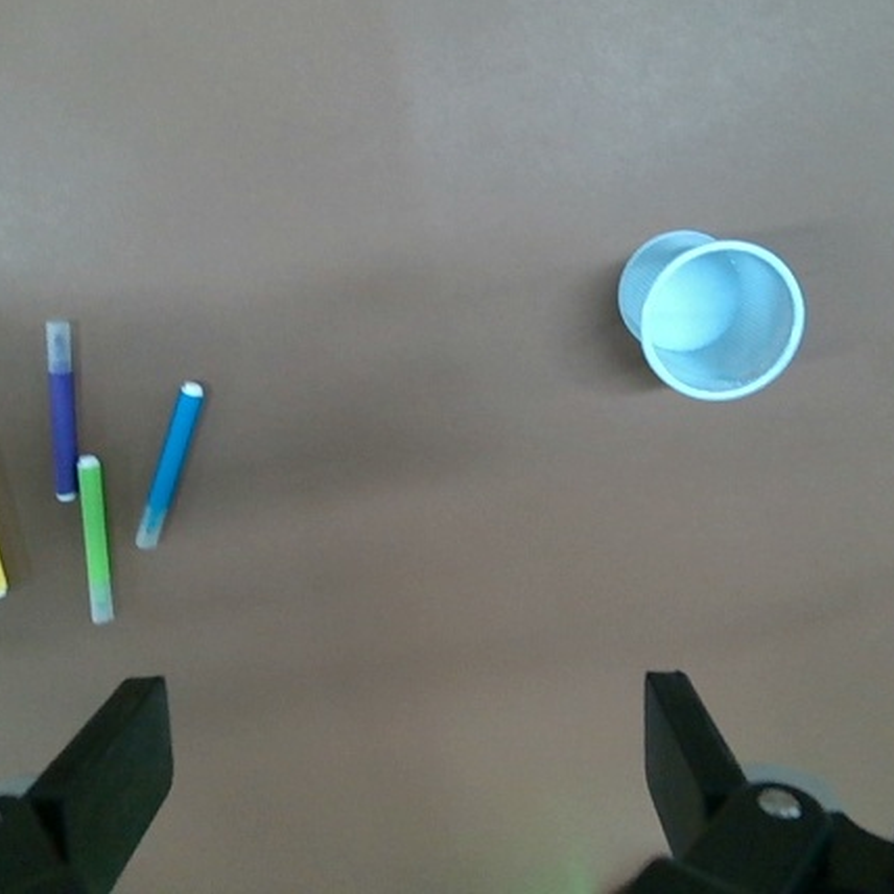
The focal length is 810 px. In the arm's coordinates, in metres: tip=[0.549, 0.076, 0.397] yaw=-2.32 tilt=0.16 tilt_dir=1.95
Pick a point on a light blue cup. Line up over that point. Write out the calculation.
Light blue cup: pixel (715, 308)
Where the gripper would land: (480, 332)
Offset right in the image ≈ 0.156 m
Offset up in the image ≈ 0.018 m
Image right, in the arm's axes = (cos(yaw), sin(yaw)) = (cos(-2.32), sin(-2.32)) = (-0.681, -0.732)
Image up, in the arm's axes = (-sin(yaw), cos(yaw)) = (0.732, -0.681)
Move = offset right × image right + offset up × image up = 0.156 × (-0.681, -0.732) + 0.018 × (0.732, -0.681) = (-0.093, -0.126) m
Goal = tip + move = (0.549, 0.076) + (-0.093, -0.126) = (0.456, -0.050) m
Length of the move = √((-0.093)² + (-0.126)²) = 0.157 m
Lined up to begin with (within 0.02 m)? 0.157 ≥ 0.02, so no
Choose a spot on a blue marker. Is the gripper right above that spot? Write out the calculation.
Blue marker: pixel (191, 393)
Where the gripper would land: (480, 332)
Offset right in the image ≈ -0.201 m
Offset up in the image ≈ -0.041 m
Image right, in the arm's axes = (cos(yaw), sin(yaw)) = (cos(-2.32), sin(-2.32)) = (-0.681, -0.732)
Image up, in the arm's axes = (-sin(yaw), cos(yaw)) = (0.732, -0.681)
Move = offset right × image right + offset up × image up = -0.201 × (-0.681, -0.732) + (-0.041) × (0.732, -0.681) = (0.107, 0.175) m
Goal = tip + move = (0.549, 0.076) + (0.107, 0.175) = (0.656, 0.251) m
Length of the move = √(0.107² + 0.175²) = 0.205 m
Lined up (within 0.02 m)? 0.205 ≥ 0.02, so no
